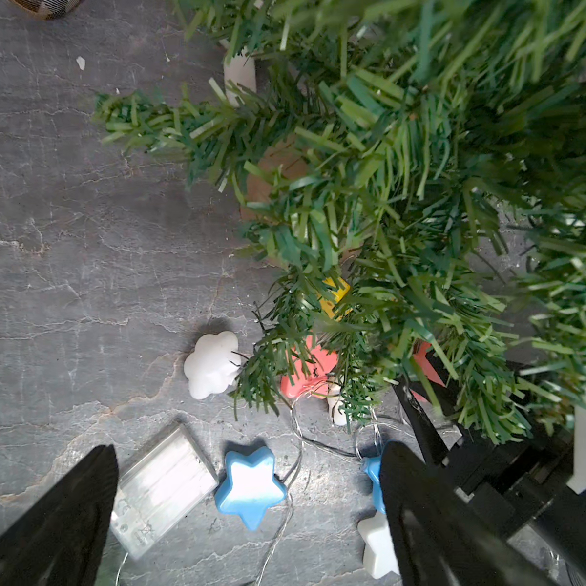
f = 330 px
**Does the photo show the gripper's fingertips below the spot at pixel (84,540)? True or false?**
false

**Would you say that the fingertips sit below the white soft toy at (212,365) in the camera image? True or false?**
true

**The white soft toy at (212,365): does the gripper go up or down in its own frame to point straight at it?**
down

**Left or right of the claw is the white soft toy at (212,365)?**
left

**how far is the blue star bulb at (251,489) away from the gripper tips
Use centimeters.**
21.2 centimeters

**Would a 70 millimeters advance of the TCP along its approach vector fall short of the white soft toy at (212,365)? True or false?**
true

